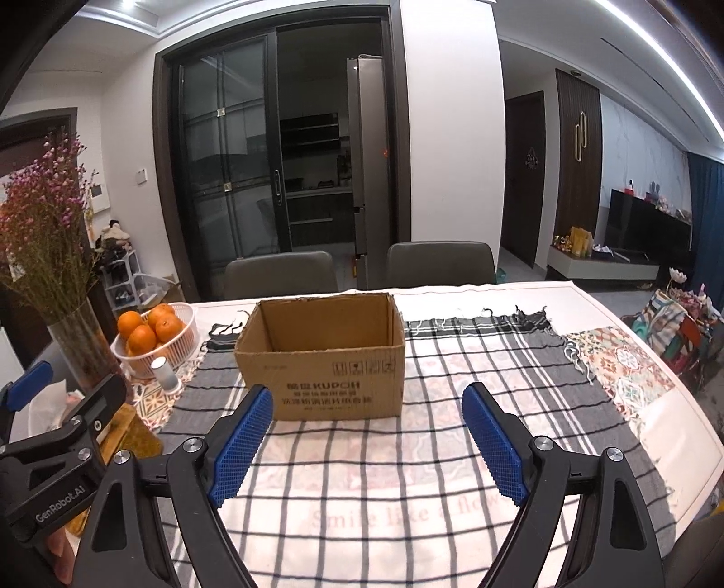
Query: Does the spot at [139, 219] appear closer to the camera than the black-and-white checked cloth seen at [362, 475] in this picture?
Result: No.
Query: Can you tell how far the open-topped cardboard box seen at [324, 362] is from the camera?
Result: Approx. 35.1 centimeters.
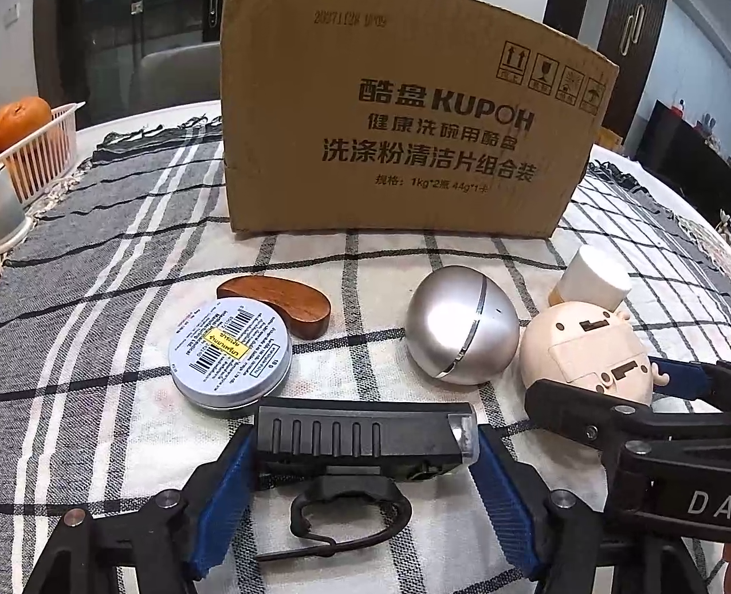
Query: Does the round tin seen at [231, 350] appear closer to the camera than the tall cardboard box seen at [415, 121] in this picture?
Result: Yes.
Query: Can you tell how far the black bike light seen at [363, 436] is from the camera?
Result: Approx. 9.9 centimeters.
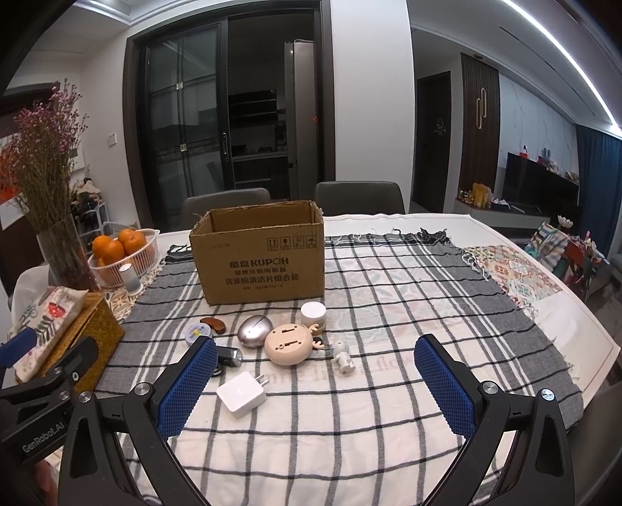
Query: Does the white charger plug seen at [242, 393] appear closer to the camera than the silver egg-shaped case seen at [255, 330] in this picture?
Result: Yes.
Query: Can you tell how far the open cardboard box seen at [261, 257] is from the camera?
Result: Approx. 39.6 centimeters.
